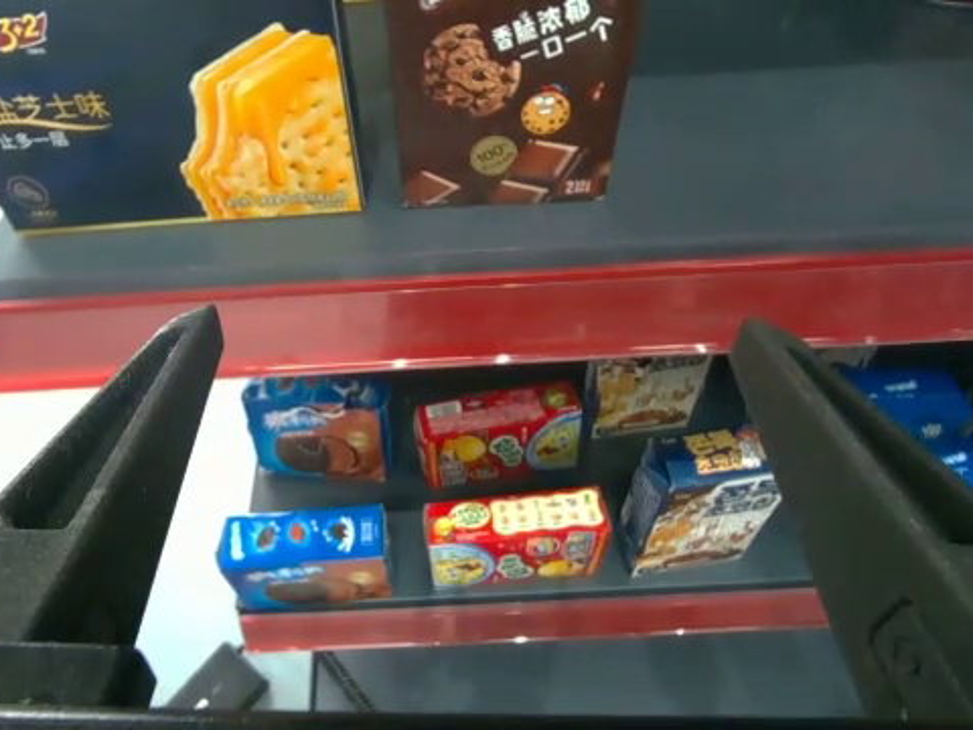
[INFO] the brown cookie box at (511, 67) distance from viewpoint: 231 millimetres
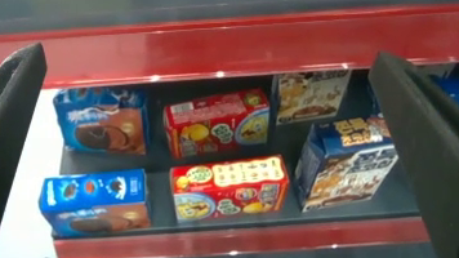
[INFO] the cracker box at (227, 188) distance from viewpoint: 507 millimetres
